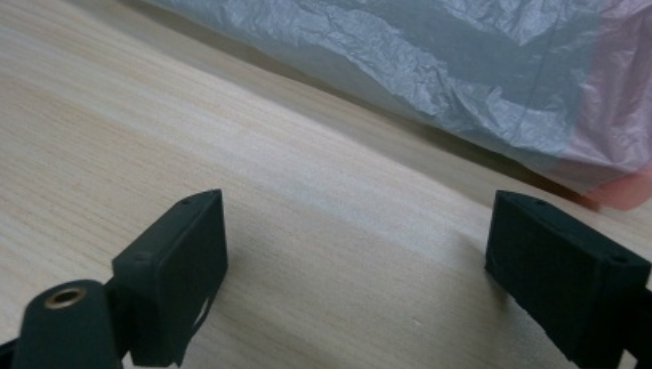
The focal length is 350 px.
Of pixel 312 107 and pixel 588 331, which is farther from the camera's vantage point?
pixel 312 107

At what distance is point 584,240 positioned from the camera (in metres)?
0.067

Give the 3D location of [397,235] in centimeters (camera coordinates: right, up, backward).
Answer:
(2.4, -1.7, -11.7)

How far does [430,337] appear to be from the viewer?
103mm

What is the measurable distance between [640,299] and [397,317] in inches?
2.34

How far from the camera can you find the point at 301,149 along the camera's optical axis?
0.130 metres

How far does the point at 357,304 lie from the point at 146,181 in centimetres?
8.4

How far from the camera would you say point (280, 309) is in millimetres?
105

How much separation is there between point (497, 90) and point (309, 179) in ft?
0.248

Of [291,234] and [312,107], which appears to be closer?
[291,234]

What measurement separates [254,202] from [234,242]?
15 mm

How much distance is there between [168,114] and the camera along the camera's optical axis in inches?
5.30

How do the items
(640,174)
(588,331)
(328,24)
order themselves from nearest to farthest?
(588,331) < (640,174) < (328,24)

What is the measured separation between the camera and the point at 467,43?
0.135m

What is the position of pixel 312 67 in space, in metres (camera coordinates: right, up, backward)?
(-0.005, 0.046, -0.138)

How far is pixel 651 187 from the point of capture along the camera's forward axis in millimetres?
111

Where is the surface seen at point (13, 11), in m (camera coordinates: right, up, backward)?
(-0.149, 0.083, -0.166)

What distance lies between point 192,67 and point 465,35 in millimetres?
112

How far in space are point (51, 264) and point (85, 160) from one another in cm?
3.8

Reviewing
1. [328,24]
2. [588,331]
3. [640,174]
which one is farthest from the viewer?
[328,24]

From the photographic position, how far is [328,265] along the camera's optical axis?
111 millimetres

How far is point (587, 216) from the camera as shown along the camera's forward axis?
125 millimetres
